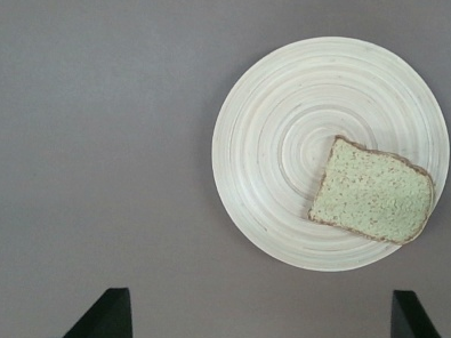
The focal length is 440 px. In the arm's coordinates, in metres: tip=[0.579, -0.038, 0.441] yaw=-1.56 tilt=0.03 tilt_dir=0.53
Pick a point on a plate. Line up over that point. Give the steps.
Plate: at (316, 89)
Spot straight below the gripper: (286, 174)
Error right in the image: about 0.042 m
Error up in the image: about 0.113 m
Image right, in the arm's axes = (cos(yaw), sin(yaw)) = (cos(-1.56), sin(-1.56)) = (0.011, -1.000)
Image up, in the arm's axes = (-sin(yaw), cos(yaw)) = (1.000, 0.011)
Move = error right * image right + error up * image up = 0.042 * (0.011, -1.000) + 0.113 * (1.000, 0.011) = (0.113, -0.041) m
Target = tip + move = (0.579, -0.038) + (0.113, -0.041) = (0.692, -0.079) m
Distance to move = sqrt(0.113^2 + (-0.041)^2) = 0.120 m
Lined up before the move (within 0.02 m)? 0.120 >= 0.02, so no
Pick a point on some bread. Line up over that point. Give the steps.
Bread: at (378, 195)
Spot straight below the gripper: (286, 174)
Error right in the image: about 0.118 m
Error up in the image: about -0.025 m
Image right, in the arm's axes = (cos(yaw), sin(yaw)) = (cos(-1.56), sin(-1.56)) = (0.011, -1.000)
Image up, in the arm's axes = (-sin(yaw), cos(yaw)) = (1.000, 0.011)
Move = error right * image right + error up * image up = 0.118 * (0.011, -1.000) + (-0.025) * (1.000, 0.011) = (-0.024, -0.118) m
Target = tip + move = (0.579, -0.038) + (-0.024, -0.118) = (0.555, -0.156) m
Distance to move = sqrt((-0.024)^2 + (-0.118)^2) = 0.120 m
Lined up before the move (within 0.02 m)? 0.120 >= 0.02, so no
